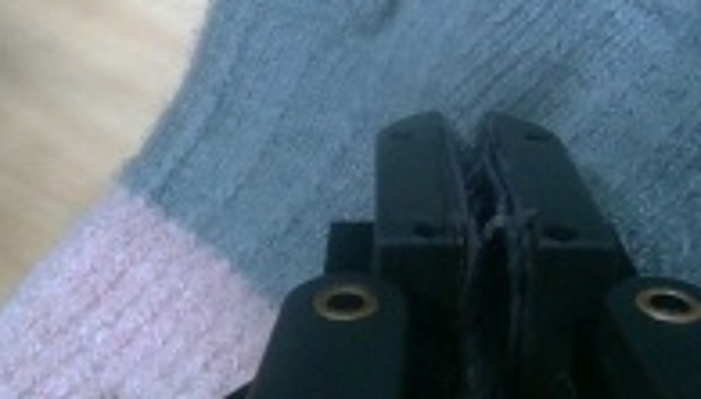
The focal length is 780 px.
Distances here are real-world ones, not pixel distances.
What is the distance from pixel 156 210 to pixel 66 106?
0.321 ft

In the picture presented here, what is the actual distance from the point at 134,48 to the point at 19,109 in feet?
0.14

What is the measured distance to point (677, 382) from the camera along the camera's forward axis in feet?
0.20

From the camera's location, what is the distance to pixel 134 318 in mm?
174

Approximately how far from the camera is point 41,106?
0.26 metres

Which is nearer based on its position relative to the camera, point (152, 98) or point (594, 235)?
point (594, 235)

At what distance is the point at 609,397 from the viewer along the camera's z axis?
73mm

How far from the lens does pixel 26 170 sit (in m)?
0.25

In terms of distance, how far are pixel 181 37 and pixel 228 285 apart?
0.12 meters

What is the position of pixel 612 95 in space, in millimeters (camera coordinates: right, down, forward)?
(38, -15, 110)

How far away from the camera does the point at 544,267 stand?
0.250 ft

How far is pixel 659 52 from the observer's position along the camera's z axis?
109mm

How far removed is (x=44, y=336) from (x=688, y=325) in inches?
5.77

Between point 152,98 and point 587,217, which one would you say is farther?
point 152,98

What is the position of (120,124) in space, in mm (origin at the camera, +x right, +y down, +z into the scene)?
(-73, -25, 252)

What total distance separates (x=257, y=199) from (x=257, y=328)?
0.03 m

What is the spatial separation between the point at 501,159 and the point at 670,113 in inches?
1.14

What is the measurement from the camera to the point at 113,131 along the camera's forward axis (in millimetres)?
251

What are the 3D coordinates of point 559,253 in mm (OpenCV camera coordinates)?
(20, 5, 76)

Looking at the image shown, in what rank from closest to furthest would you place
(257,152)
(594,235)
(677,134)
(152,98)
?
(594,235) < (677,134) < (257,152) < (152,98)

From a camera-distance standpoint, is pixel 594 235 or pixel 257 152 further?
pixel 257 152

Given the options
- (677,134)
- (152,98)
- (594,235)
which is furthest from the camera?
(152,98)

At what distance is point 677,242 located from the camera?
104mm
